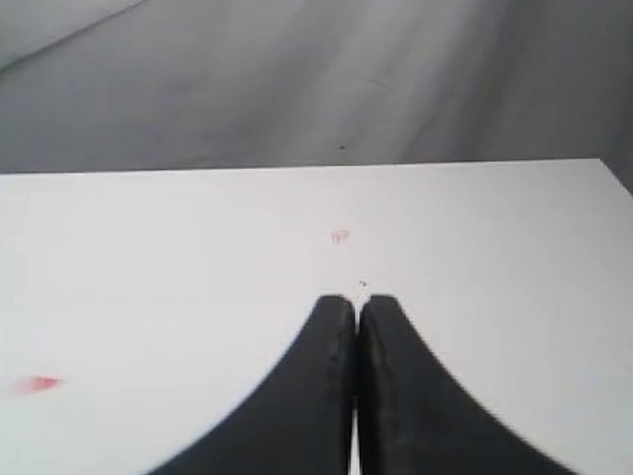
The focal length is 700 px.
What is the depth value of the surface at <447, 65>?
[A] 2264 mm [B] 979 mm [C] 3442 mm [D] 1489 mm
B
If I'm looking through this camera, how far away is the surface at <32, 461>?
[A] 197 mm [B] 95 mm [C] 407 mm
C
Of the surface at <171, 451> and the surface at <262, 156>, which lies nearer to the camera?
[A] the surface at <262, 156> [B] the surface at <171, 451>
B
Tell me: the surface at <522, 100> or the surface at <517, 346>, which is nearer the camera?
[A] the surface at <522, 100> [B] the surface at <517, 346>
B
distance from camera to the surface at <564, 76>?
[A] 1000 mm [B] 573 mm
A
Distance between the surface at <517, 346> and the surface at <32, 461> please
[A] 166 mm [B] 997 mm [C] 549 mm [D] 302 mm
D
